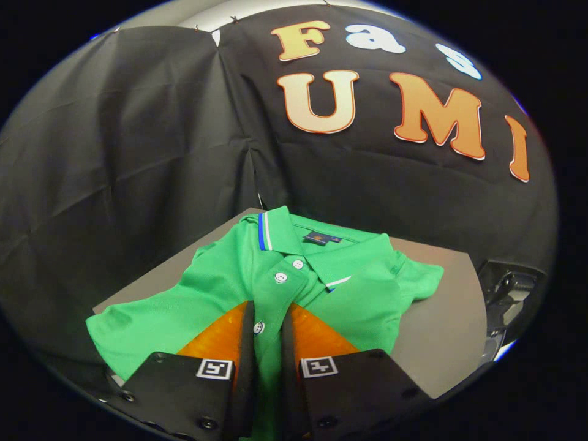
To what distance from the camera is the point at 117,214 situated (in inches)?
19.56

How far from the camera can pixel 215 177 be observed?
836mm

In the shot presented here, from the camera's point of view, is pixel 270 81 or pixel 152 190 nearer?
pixel 152 190

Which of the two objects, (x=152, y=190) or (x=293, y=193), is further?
(x=293, y=193)

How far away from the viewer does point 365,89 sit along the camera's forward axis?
1.872 ft

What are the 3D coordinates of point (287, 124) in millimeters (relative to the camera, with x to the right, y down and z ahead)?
(-16, -507, 829)

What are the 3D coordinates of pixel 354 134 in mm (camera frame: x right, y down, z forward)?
(250, -392, 711)

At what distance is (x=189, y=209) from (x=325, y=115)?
0.729 metres

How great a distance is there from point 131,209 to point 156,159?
9.19 inches

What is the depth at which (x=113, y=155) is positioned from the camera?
428 millimetres

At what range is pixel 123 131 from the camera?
43.3 centimetres

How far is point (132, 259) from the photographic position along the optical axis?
1.874 ft

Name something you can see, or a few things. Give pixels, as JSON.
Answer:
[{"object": "green polo shirt", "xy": [238, 288]}, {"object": "grey table", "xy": [441, 318]}]

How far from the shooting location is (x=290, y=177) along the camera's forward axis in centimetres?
98.8

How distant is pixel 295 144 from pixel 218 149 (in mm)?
353

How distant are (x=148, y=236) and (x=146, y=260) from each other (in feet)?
0.380

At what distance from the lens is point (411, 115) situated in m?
0.542
